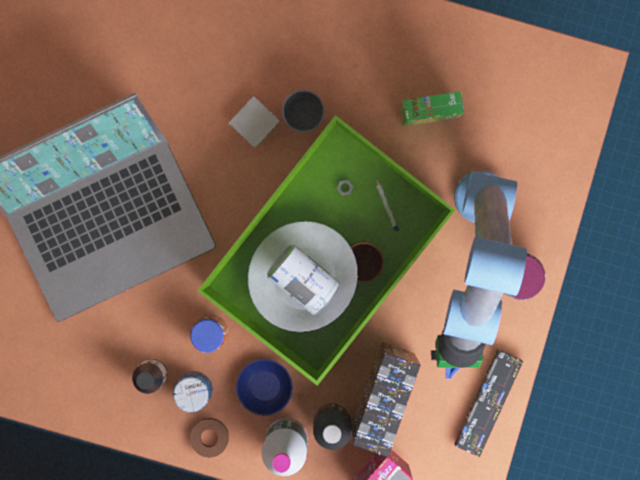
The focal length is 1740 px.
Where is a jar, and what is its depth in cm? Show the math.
Pixel: (192, 391)
Edges: (178, 406), (207, 377)
Apparent span = sqrt((207 - 178)^2 + (406 - 377)^2) = 41 px
Actual span: about 7.2 cm
Distance = focal length * actual span / apparent span = 1740 * 7.2 / 41 = 305.6 cm
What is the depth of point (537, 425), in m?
3.845
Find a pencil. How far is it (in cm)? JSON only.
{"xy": [387, 206], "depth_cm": 311.4}
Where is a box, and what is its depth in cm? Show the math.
Pixel: (254, 122)
Edges: (241, 110), (267, 134)
Apparent span = sqrt((267 - 241)^2 + (134 - 110)^2) = 35 px
Actual span: about 6.4 cm
Distance = focal length * actual span / apparent span = 1740 * 6.4 / 35 = 318.2 cm
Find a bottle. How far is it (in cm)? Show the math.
Pixel: (332, 426)
Edges: (313, 426), (351, 426)
Apparent span = 351 - 313 = 38 px
Actual span: about 6.6 cm
Distance = focal length * actual span / apparent span = 1740 * 6.6 / 38 = 302.2 cm
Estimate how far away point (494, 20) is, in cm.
311.6
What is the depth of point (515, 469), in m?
3.848
